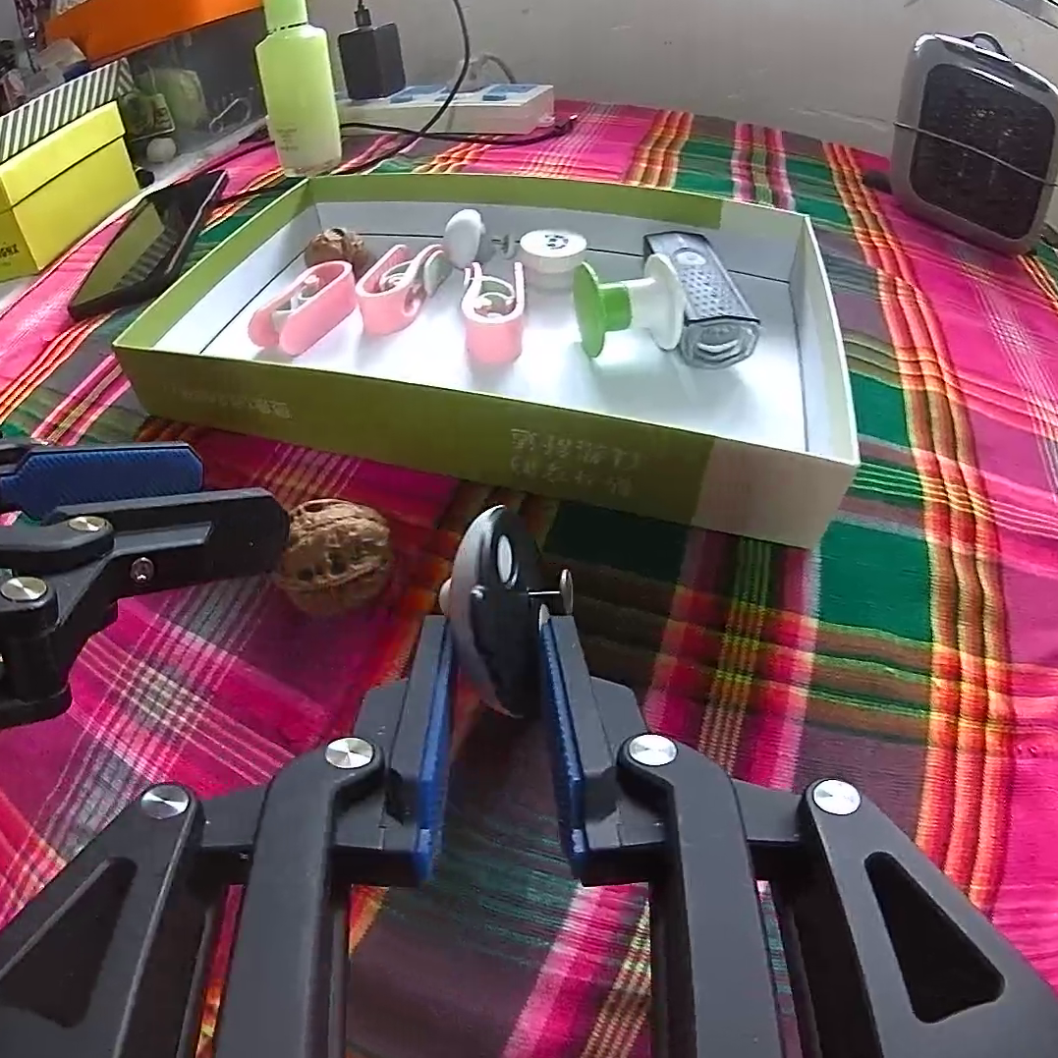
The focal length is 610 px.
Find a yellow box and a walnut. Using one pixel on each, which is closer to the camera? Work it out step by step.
Yellow box: pixel (6, 226), depth ≈ 32.4 cm
Walnut: pixel (339, 545), depth ≈ 13.8 cm
Comparison: 13.8 < 32.4
Closer: walnut
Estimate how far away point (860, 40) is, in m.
0.368
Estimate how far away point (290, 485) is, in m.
0.182
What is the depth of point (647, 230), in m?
0.241
